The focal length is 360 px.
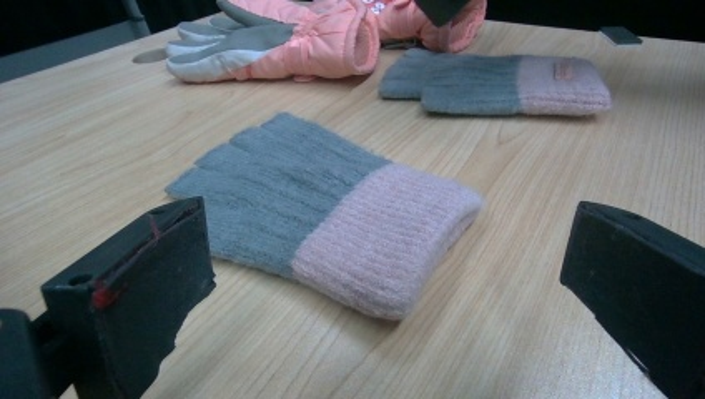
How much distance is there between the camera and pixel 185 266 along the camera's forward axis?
81mm

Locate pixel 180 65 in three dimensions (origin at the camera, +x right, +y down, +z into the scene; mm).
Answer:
(-154, -120, 320)

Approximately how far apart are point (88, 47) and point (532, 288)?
1.700 m

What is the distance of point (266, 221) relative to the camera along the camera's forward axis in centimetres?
16.9

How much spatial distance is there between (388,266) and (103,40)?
168.5cm

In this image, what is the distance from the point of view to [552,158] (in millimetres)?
207

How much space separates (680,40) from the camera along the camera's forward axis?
329mm

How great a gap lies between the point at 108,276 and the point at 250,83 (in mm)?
289

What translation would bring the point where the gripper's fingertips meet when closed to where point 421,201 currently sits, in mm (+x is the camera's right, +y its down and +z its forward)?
(21, -7, 46)

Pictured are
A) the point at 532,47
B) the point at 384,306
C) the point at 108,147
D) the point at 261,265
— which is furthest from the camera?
the point at 532,47

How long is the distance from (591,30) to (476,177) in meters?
0.309

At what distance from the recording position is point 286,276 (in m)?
0.153

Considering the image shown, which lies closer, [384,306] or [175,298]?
[175,298]

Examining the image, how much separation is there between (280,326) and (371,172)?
8.6 cm

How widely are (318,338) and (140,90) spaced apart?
0.312 metres

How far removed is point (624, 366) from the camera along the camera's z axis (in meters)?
0.120

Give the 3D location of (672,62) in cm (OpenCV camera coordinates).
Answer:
(26.1, -11.3, 29.3)

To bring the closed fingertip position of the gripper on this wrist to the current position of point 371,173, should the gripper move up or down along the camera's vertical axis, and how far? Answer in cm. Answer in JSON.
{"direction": "up", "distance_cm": 2.1}

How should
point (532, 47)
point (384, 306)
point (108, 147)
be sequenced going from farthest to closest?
point (532, 47), point (108, 147), point (384, 306)

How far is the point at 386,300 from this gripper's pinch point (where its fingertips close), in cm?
3.3

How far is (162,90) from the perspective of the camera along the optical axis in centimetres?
32.8

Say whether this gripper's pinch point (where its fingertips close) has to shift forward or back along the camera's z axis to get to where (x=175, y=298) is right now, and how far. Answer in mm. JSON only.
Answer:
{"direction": "back", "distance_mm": 36}

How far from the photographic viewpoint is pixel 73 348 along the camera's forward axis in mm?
59

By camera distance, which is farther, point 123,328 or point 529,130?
point 529,130

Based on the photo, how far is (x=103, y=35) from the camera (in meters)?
1.361

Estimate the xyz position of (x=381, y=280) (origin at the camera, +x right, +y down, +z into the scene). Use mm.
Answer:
(11, 29, 133)

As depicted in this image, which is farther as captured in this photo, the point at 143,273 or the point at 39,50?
the point at 39,50
